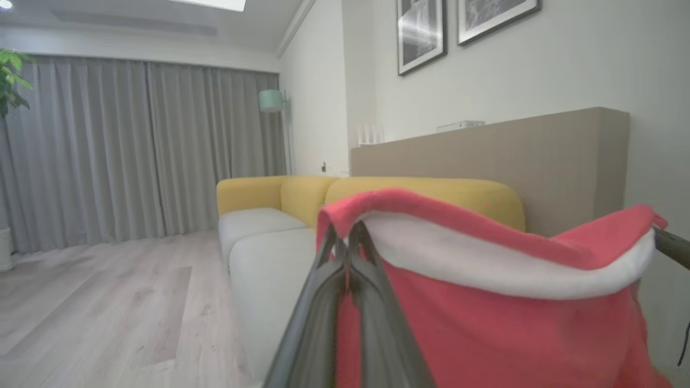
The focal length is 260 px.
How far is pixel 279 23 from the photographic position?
284.1cm

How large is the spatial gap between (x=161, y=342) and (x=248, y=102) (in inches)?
120.21

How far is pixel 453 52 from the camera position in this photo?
4.644ft

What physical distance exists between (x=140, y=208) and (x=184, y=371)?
275.3 centimetres

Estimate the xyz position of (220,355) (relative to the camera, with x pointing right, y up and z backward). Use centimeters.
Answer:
(-50.6, -60.8, -105.3)

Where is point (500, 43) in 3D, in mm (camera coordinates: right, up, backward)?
(711, 743, -1176)

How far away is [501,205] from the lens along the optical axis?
832 millimetres

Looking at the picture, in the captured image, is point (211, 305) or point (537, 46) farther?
point (211, 305)

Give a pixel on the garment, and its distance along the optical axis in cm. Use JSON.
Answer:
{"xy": [485, 324], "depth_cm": 12.2}

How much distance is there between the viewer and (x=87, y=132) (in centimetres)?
269.5

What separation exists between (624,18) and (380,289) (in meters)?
1.300

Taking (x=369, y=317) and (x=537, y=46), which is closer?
(x=369, y=317)

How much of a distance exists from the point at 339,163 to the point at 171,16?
94.46 inches

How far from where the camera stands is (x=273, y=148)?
3636mm

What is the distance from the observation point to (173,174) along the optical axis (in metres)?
3.121

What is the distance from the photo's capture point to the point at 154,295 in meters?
1.591

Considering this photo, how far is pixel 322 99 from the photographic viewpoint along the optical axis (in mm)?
2335

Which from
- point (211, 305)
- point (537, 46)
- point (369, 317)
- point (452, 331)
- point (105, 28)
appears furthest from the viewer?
point (105, 28)
